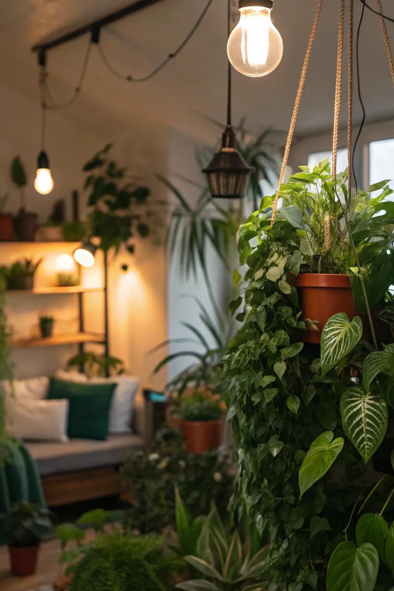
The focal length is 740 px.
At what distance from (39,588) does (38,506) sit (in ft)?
2.07

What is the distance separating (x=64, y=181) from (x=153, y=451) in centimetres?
255

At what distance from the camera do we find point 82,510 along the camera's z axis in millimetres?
5054

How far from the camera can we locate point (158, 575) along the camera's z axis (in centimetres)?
285

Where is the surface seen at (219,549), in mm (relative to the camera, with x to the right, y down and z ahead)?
(86, 960, 2794)

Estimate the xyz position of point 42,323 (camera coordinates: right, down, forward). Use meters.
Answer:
(-1.15, 0.21, 5.52)

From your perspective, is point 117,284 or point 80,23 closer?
point 80,23

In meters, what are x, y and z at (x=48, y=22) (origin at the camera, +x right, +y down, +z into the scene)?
(-0.82, -1.50, 4.06)

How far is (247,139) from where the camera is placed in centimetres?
432

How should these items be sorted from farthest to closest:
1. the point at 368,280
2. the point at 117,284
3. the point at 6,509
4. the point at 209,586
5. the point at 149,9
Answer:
1. the point at 117,284
2. the point at 6,509
3. the point at 149,9
4. the point at 209,586
5. the point at 368,280

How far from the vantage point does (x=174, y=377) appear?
5.01m

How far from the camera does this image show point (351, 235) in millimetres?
1846

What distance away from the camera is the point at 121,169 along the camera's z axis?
5.07m

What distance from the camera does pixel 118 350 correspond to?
18.4ft

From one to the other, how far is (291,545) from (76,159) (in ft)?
14.3

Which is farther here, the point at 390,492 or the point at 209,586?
the point at 209,586

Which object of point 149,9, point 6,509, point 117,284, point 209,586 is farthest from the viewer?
point 117,284

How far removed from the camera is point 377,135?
11.3 ft

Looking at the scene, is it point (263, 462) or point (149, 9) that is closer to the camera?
point (263, 462)

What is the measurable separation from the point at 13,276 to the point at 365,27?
3.30 m

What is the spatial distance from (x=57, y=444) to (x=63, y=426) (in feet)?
0.43

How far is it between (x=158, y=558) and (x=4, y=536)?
1919mm

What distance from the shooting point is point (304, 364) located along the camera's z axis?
6.33 feet
